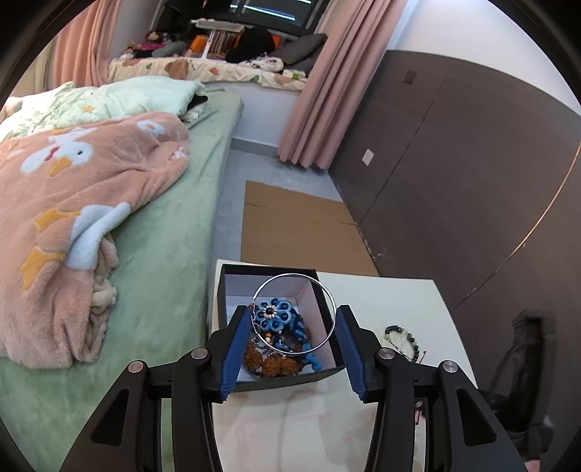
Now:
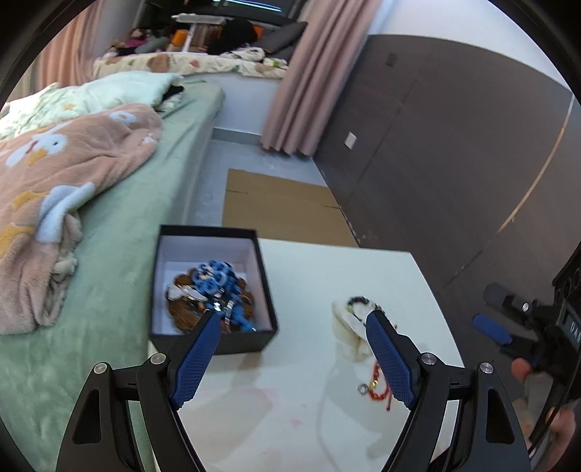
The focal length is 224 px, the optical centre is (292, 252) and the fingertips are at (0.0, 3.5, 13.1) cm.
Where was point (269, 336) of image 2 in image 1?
[334, 372]
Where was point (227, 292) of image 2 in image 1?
[290, 329]
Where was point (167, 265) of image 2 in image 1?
[226, 300]
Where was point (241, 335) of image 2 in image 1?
[311, 374]
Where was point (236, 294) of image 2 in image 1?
[301, 330]
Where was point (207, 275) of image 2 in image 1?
[272, 313]
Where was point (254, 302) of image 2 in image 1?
[312, 338]
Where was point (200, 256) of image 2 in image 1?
[257, 291]
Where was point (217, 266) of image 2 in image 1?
[280, 304]
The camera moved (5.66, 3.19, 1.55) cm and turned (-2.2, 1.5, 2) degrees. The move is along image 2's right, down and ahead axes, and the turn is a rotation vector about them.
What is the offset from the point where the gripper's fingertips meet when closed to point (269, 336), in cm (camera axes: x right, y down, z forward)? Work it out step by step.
Same point in image 1: (334, 372)
Lens distortion: too large to triangulate
Estimated depth ≈ 17.4 cm
Right of the camera ≈ -1.9 cm
Down from the camera ≈ 6.9 cm
From the fingertips = (right, down, depth) - fingertips = (-1.9, 6.9, 17.4) - (0.0, 3.5, 13.1) = (-1.9, 3.4, 4.3) cm
Would closing now pinch that exact spot? no
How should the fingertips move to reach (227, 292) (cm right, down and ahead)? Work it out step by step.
Same point in image 1: (290, 329)
Lens distortion: small
With the camera's turn undone = (290, 329) rotated by (2.2, -1.5, -2) degrees = (287, 320)
Disparity in x = 287 - 227 = 60 px
Pixels from centre = 287 - 292 = -5 px
Depth = (focal length * move right - pixels from centre * move ahead) / disparity = (224 * 5.66 - (-5) * 1.55) / 60 = (1267.84 - (-7.75)) / 60 = 1275.59 / 60 = 21.3 cm
Right of the camera ≈ -6.5 cm
Down from the camera ≈ 3.9 cm
From the fingertips = (right, down, depth) - fingertips = (-6.5, 3.9, 21.3) - (0.0, 3.5, 13.1) = (-6.5, 0.4, 8.2) cm
Would closing now pinch that exact spot? no
